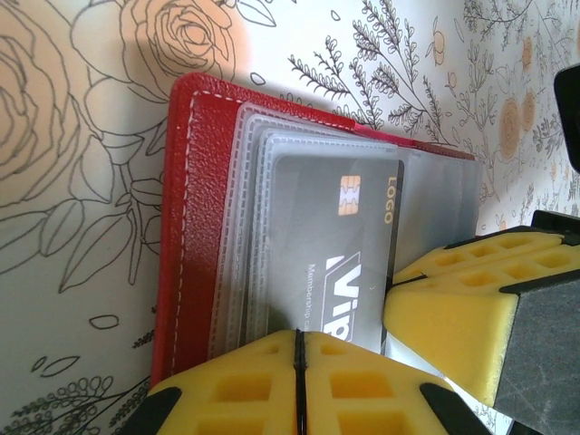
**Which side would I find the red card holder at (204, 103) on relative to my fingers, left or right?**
left

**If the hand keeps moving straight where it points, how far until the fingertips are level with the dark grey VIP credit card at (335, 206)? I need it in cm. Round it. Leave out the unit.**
2

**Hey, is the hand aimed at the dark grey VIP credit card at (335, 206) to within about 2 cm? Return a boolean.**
false

